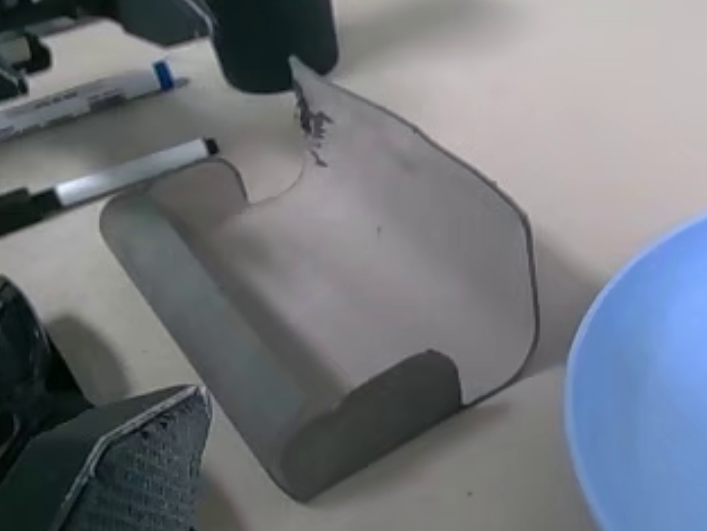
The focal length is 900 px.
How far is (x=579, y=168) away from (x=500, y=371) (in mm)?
119

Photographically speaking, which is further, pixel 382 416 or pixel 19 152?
pixel 19 152

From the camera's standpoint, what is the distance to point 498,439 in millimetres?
236

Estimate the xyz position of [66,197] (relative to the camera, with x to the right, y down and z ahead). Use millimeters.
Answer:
(-119, -27, 387)

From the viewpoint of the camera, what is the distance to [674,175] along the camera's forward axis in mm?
322

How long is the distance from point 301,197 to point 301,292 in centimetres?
5.7

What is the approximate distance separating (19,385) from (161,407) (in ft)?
0.657

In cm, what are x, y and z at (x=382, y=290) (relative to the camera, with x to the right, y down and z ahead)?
(1.0, 0.9, 29.8)

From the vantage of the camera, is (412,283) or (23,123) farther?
(23,123)

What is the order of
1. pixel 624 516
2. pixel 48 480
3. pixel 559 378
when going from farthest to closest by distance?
pixel 559 378 > pixel 624 516 > pixel 48 480

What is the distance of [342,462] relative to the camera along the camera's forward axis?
0.235 m

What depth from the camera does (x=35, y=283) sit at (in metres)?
0.349

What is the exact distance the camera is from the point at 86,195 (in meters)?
0.389

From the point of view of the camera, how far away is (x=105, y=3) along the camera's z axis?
1.290 ft

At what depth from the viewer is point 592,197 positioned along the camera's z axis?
32.0 cm

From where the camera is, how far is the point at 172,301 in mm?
291

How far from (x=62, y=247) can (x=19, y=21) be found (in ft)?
0.295

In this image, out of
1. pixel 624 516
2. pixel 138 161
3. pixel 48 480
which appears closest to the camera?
pixel 48 480

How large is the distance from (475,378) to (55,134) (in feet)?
0.944

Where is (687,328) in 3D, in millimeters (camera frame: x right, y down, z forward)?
(94, 18, 245)

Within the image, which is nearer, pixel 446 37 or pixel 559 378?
pixel 559 378

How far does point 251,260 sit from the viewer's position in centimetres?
33.2

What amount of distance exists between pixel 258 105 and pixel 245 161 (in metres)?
0.055
